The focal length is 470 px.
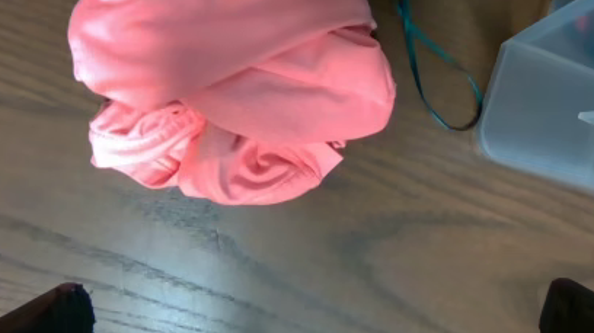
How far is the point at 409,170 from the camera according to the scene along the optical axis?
0.271 m

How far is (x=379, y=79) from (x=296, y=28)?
0.046 metres

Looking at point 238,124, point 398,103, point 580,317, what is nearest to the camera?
point 580,317

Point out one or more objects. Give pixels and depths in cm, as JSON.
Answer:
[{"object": "rolled pink cloth", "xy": [232, 37], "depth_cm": 20.6}]

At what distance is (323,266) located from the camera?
0.270 m

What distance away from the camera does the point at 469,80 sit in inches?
10.65

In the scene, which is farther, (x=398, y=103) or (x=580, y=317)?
(x=398, y=103)

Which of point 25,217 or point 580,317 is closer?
point 580,317

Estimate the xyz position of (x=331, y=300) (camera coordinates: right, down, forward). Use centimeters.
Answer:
(2.0, 7.5, 27.2)

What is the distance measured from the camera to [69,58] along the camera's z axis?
246mm

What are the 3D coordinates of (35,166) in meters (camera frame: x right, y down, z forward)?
(-0.136, 0.000, 0.249)

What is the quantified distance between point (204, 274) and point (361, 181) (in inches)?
3.97

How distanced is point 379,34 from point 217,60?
0.105 m

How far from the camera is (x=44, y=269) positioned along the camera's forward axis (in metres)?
0.254

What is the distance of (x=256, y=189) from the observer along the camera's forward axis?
0.232 metres

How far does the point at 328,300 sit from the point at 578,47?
0.195m

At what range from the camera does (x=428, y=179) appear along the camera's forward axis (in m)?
0.272

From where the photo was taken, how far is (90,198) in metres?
0.254
